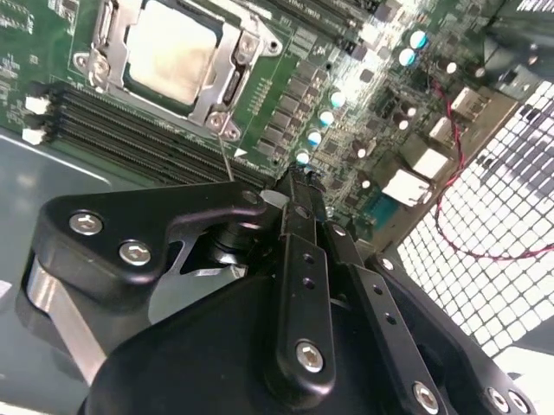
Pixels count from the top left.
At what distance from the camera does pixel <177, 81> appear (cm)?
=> 19.0
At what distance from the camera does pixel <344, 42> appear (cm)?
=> 17.8
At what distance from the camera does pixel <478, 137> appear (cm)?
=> 18.0
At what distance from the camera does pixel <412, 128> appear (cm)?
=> 20.4
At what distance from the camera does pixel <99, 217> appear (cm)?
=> 7.3
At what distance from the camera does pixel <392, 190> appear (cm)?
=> 19.7
